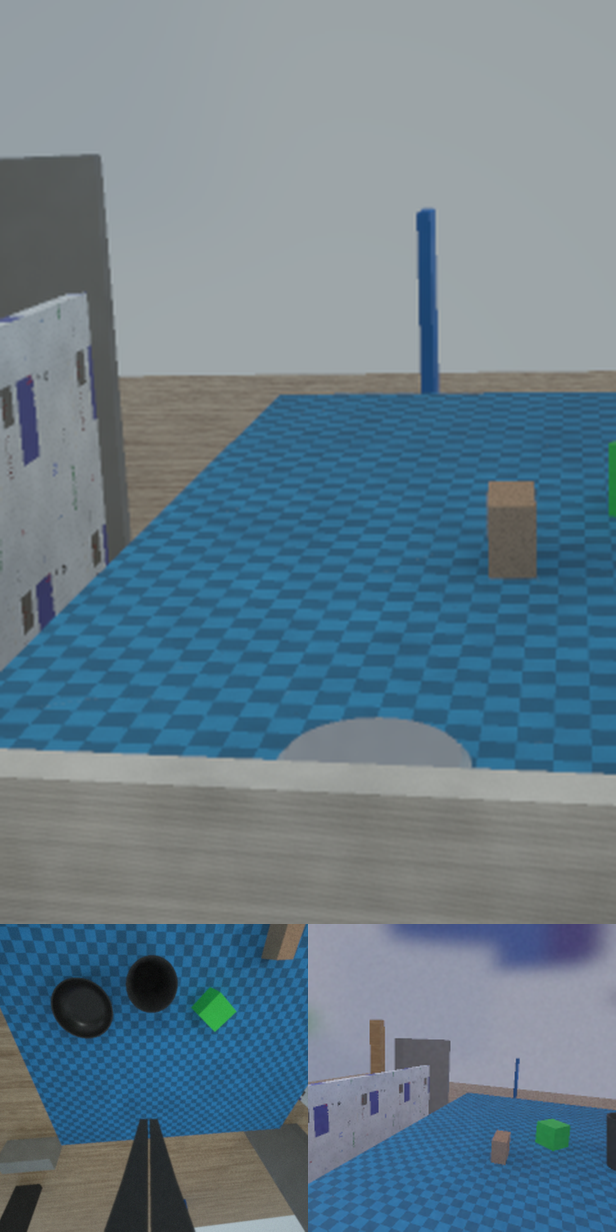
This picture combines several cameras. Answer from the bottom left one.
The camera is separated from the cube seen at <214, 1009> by 15 in.
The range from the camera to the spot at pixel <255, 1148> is 67 in.
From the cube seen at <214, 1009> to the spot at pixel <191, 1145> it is 72 in.
